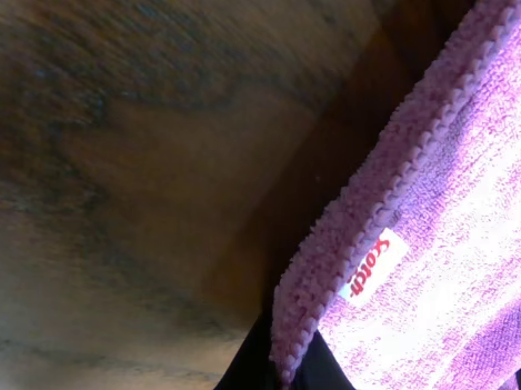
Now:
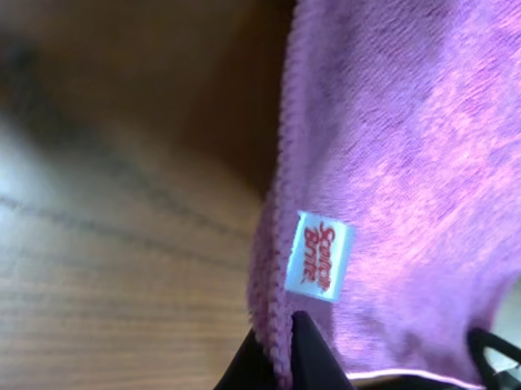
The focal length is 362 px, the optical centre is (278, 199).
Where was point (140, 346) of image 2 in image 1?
out of view
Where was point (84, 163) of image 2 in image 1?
[135, 302]
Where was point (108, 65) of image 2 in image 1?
[182, 201]
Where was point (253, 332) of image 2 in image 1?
on the gripper
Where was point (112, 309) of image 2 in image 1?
out of view
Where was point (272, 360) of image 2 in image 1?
on the gripper
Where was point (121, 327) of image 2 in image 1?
out of view
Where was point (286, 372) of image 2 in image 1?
on the gripper
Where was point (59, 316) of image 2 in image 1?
out of view
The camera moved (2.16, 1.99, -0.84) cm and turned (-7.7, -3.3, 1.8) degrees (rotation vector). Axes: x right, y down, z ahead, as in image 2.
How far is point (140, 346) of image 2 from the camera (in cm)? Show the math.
Same point in image 1: out of view, so can't triangulate
Depth by eye ~ 13.5 cm
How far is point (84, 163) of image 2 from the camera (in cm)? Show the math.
Same point in image 1: (135, 302)
Lens distortion: small
Corrected for the turn = (135, 302) rotated by (7.7, 3.3, -1.8) degrees = (165, 253)
Disparity in y = 253 - 163 = 90 px
Pixels from centre = 253 - 199 = 54 px
Depth = (focal length * move down - pixels from centre * move ahead) / disparity = (362 * 1.99 - 54 * (-0.84)) / 90 = (720.38 - (-45.36)) / 90 = 765.74 / 90 = 8.5 cm
